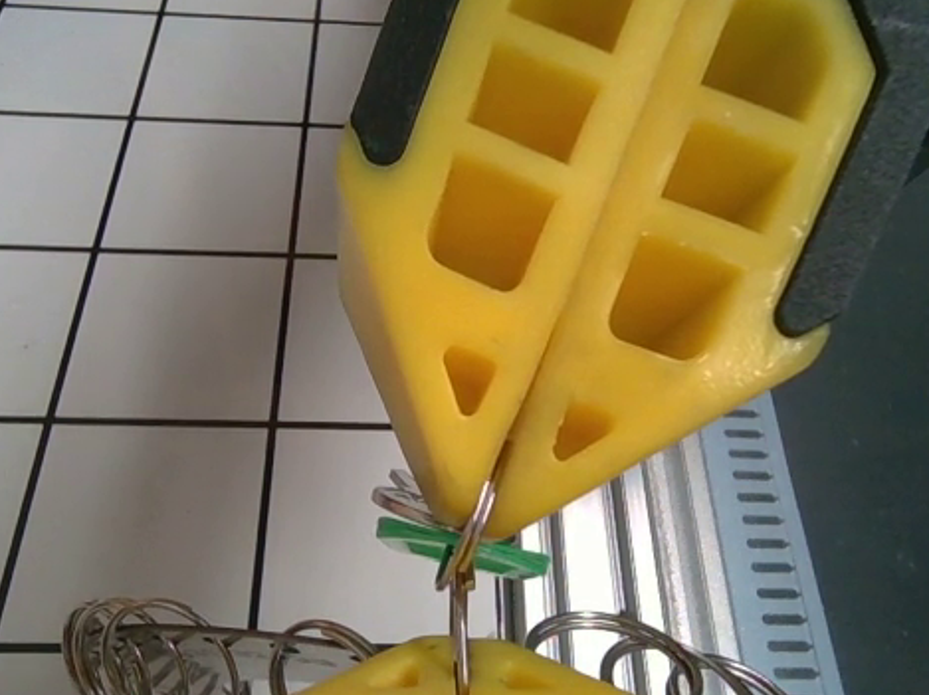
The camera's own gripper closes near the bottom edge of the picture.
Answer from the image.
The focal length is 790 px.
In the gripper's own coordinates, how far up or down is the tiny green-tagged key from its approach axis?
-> 0.7 cm up.
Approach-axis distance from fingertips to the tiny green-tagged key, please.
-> 1.4 cm.
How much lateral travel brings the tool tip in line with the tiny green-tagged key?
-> 0.6 cm right.
